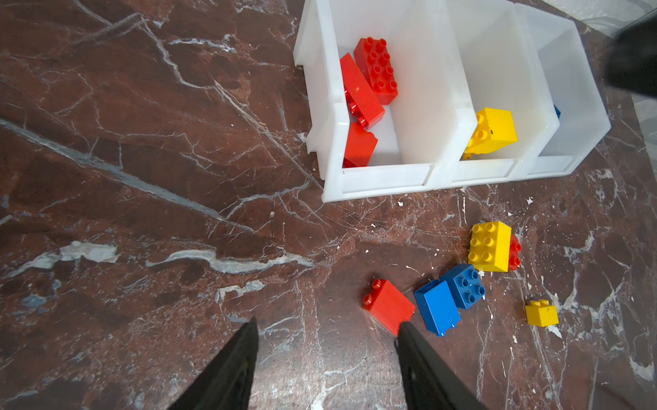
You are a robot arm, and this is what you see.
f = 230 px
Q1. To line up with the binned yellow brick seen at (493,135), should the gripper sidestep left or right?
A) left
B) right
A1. B

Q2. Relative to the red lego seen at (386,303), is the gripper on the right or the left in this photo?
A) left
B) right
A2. A

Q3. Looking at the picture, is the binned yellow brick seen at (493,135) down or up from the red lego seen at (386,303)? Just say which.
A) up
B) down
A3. A

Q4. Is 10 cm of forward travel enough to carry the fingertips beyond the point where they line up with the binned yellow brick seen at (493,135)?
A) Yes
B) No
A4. B

